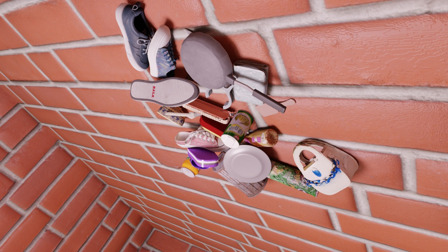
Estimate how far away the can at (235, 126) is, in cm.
107.6
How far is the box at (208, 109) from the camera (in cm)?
112.1
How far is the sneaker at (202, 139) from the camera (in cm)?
124.3
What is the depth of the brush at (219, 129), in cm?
114.2
